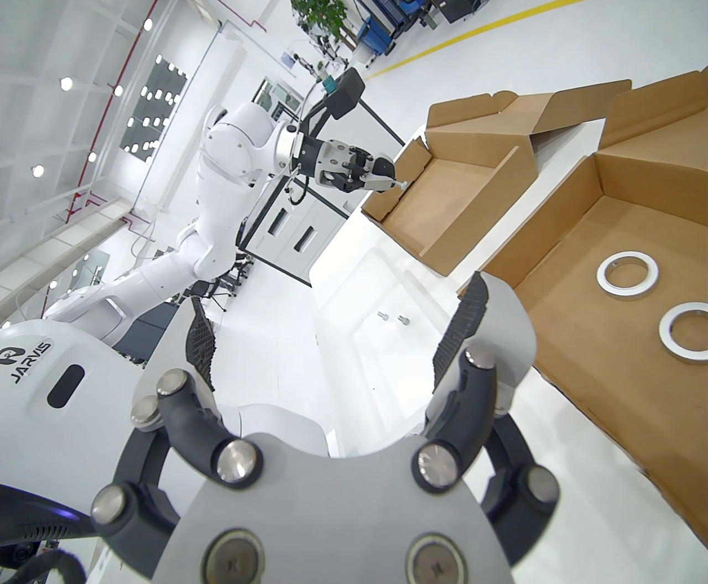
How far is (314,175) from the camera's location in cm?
40.6

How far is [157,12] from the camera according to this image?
12.532 feet

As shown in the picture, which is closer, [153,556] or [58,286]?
[153,556]

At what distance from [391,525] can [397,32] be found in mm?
5915

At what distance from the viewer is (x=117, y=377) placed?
0.398 meters

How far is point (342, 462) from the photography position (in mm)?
59

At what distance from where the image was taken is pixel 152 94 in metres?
4.491

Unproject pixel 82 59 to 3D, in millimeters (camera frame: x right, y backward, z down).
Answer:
(-3608, -3333, -3175)

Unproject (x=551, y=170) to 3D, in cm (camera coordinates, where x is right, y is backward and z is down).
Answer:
(31.7, -37.4, -17.0)

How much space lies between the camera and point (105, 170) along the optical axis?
4965 millimetres

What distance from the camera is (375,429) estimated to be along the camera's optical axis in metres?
0.411

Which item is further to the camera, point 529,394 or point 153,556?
point 529,394

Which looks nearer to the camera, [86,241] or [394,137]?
[394,137]

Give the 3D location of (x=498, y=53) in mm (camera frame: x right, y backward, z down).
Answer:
(1219, -1867, -1773)

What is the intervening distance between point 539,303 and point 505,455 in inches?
11.96

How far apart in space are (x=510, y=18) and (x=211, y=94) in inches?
187.55

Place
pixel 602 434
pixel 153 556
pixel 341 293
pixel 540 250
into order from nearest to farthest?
pixel 153 556, pixel 602 434, pixel 540 250, pixel 341 293

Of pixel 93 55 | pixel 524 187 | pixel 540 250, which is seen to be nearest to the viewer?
pixel 540 250

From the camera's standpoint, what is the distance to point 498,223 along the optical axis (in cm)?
41.0

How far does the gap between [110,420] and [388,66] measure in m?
5.357

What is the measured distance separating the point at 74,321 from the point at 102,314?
0.135 ft

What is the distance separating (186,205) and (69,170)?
1856 mm

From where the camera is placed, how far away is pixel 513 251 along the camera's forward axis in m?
0.309
